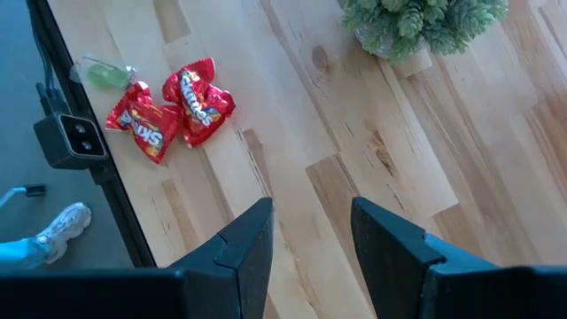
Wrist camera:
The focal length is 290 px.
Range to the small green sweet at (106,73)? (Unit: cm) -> 30.6
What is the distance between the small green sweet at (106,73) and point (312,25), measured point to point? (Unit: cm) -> 23.0
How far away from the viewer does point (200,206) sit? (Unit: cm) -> 30.3
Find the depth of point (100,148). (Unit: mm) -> 291
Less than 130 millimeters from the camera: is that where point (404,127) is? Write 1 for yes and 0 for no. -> 0
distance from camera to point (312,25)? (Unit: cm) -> 31.7
